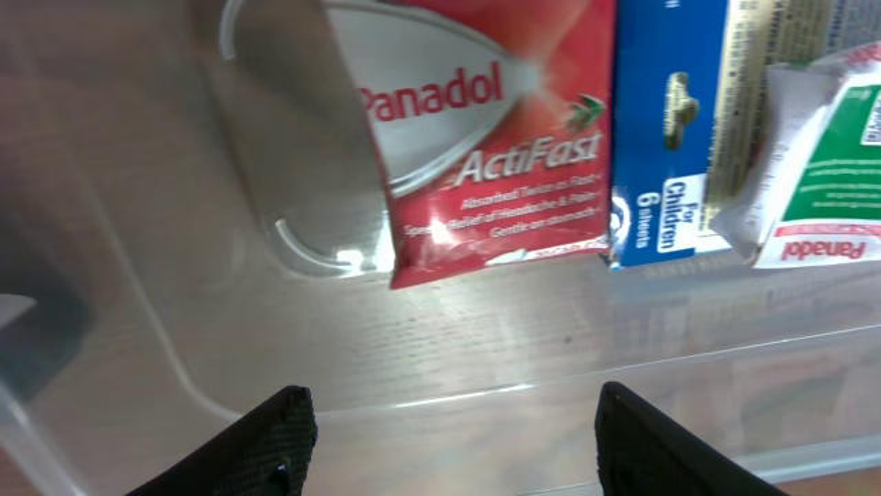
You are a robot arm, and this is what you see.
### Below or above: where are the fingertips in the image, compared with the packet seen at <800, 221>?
below

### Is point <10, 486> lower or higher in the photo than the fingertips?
lower

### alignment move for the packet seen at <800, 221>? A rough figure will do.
right 97 millimeters, then up 26 millimeters

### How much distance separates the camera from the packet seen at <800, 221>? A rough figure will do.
120 millimeters

